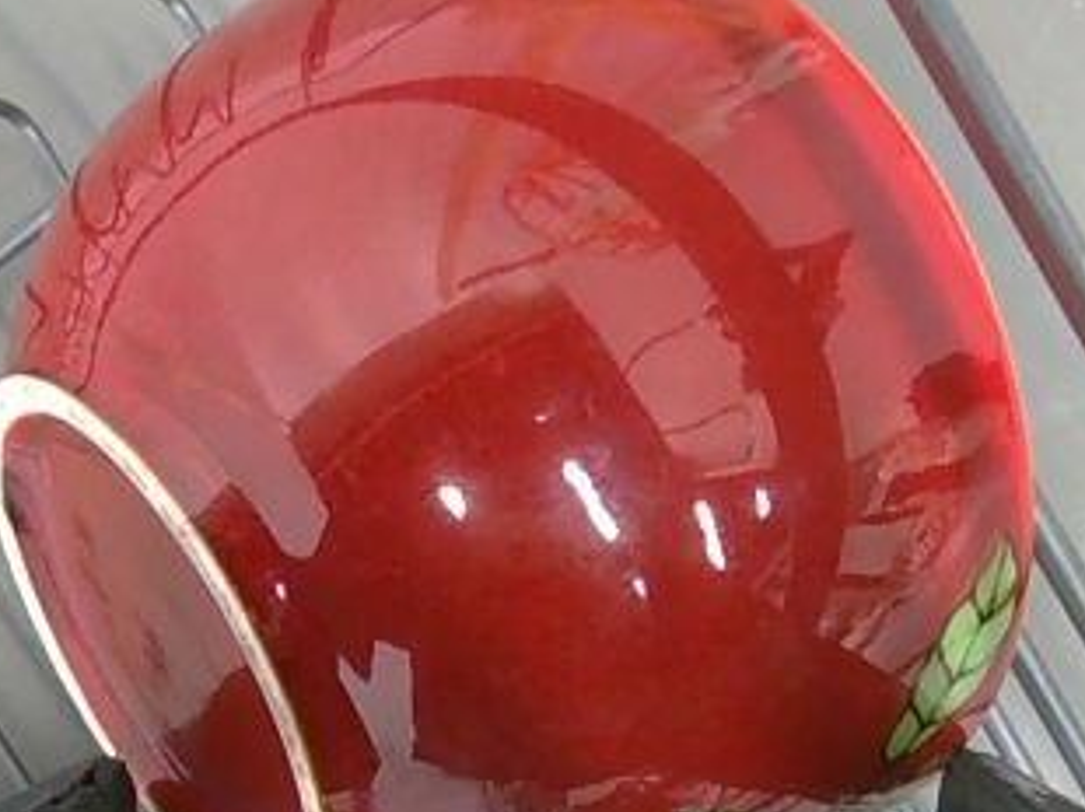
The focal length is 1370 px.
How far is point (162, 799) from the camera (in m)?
0.141
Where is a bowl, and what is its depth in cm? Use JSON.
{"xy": [509, 456], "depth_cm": 10.5}
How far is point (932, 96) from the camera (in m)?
0.192
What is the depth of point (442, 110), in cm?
10.6
